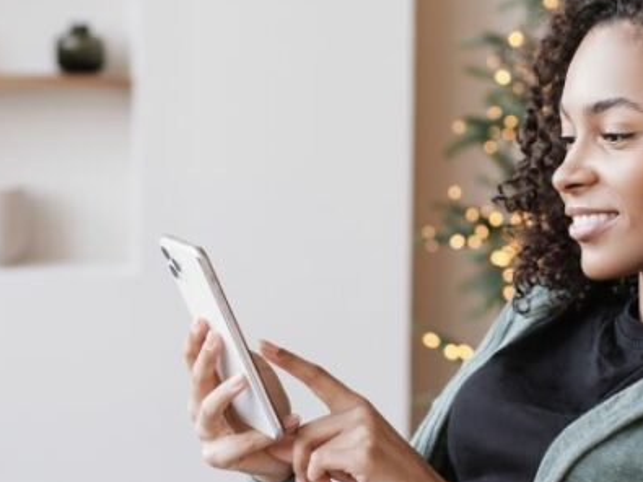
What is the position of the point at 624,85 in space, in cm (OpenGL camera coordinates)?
(26, 13, -151)

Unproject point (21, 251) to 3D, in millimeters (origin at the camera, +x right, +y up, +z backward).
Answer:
(-630, -22, -3854)

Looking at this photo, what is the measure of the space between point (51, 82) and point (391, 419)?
971 mm

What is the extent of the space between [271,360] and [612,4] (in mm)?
439

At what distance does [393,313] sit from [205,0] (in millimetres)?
740

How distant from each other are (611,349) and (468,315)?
7.17ft

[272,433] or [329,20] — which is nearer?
[272,433]

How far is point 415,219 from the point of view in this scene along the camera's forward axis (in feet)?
12.8

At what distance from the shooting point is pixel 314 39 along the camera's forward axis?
3656 millimetres

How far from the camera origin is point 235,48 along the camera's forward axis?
365cm

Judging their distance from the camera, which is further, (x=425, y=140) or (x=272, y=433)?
(x=425, y=140)

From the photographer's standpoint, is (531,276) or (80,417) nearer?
(531,276)

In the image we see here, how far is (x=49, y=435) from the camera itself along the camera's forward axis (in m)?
3.74

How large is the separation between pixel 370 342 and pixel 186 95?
63cm

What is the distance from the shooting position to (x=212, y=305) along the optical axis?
1475 mm

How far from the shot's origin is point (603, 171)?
4.95 feet

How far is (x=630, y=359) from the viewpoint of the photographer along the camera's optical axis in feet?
5.27

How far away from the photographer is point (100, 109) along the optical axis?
12.9ft

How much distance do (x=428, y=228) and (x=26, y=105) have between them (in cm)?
104

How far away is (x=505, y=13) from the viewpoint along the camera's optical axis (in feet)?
12.6

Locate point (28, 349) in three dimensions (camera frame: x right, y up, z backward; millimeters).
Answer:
(-592, -220, -3703)
